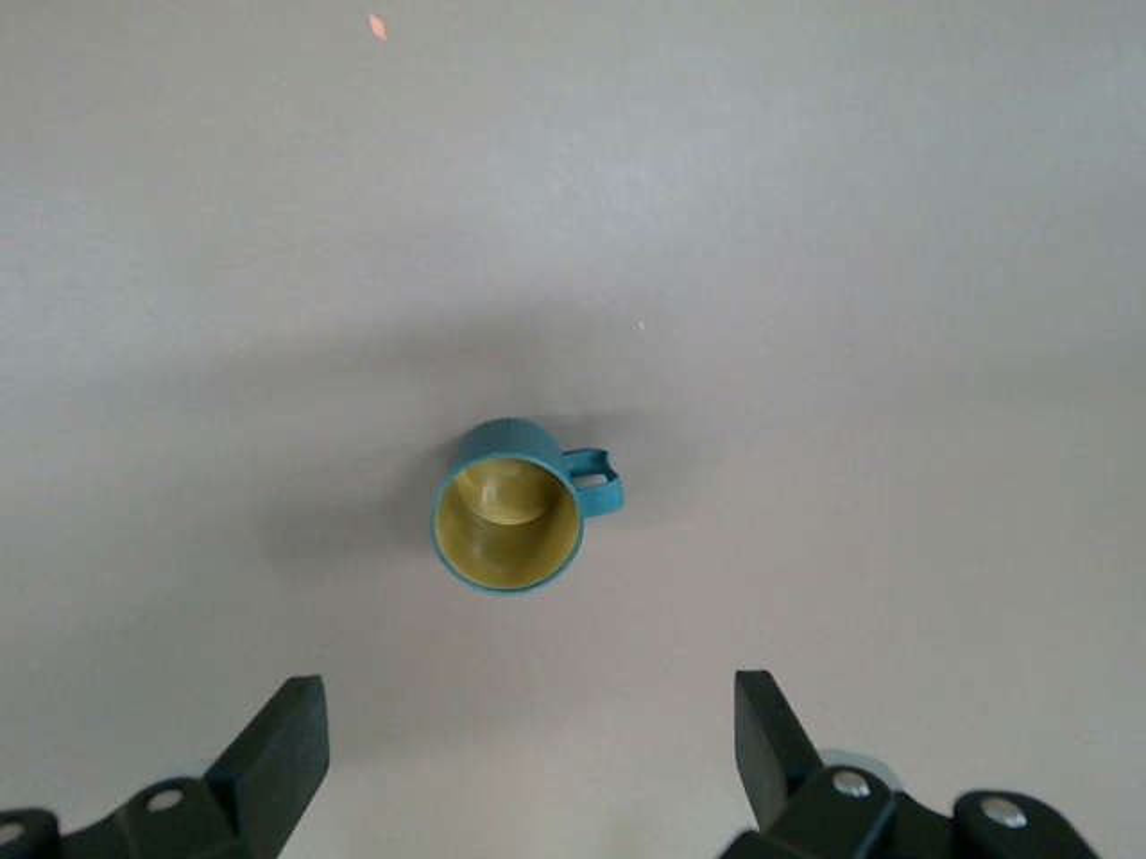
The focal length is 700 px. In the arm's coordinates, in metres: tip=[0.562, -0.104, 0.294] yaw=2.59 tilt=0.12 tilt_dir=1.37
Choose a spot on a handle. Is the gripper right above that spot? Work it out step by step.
Handle: pixel (602, 500)
Where the gripper would land: (536, 418)
Offset right in the image ≈ 0.039 m
Offset up in the image ≈ -0.038 m
Image right, in the arm's axes = (cos(yaw), sin(yaw)) = (cos(2.59), sin(2.59)) = (-0.852, 0.524)
Image up, in the arm's axes = (-sin(yaw), cos(yaw)) = (-0.524, -0.852)
Move = offset right * image right + offset up * image up = 0.039 * (-0.852, 0.524) + (-0.038) * (-0.524, -0.852) = (-0.013, 0.053) m
New position = tip + move = (0.562, -0.104) + (-0.013, 0.053) = (0.549, -0.051) m
Length of the move = sqrt((-0.013)^2 + 0.053^2) = 0.055 m
Lined up (within 0.02 m)? 0.055 >= 0.02, so no
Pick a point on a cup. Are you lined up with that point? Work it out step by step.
Cup: pixel (514, 501)
Where the gripper would land: (536, 418)
Offset right in the image ≈ -0.016 m
Offset up in the image ≈ -0.057 m
Image right, in the arm's axes = (cos(yaw), sin(yaw)) = (cos(2.59), sin(2.59)) = (-0.852, 0.524)
Image up, in the arm's axes = (-sin(yaw), cos(yaw)) = (-0.524, -0.852)
Move = offset right * image right + offset up * image up = -0.016 * (-0.852, 0.524) + (-0.057) * (-0.524, -0.852) = (0.044, 0.040) m
New position = tip + move = (0.562, -0.104) + (0.044, 0.040) = (0.606, -0.064) m
Length of the move = sqrt(0.044^2 + 0.040^2) = 0.059 m
Lined up (within 0.02 m)? 0.059 >= 0.02, so no
